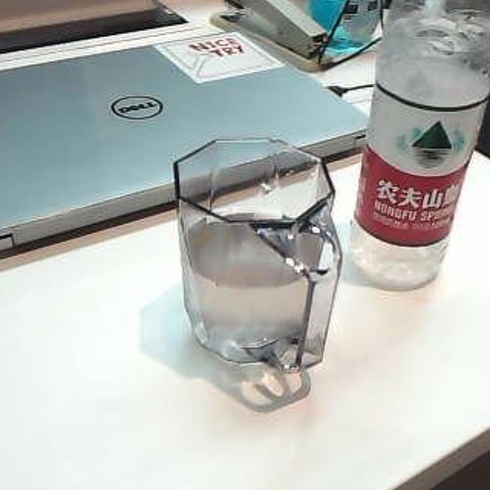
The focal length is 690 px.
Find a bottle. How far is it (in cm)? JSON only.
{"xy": [438, 57], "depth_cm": 35.0}
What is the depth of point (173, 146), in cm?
51.5
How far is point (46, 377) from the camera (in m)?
0.368
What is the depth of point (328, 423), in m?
0.358
